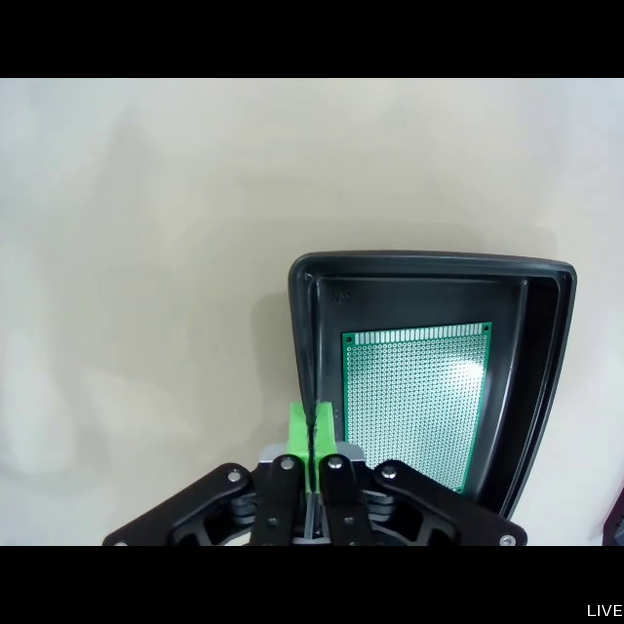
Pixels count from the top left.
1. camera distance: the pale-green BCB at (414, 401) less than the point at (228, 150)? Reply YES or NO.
NO.
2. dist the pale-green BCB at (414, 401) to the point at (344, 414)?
1.5 inches.
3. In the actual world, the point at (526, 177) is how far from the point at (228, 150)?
5.9 inches.
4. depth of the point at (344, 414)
7.0 inches.
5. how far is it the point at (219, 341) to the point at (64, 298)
3.5 inches.
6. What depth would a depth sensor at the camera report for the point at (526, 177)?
5.9 inches.
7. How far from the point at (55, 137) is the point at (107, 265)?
3.1 inches.
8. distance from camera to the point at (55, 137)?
5.1 inches.
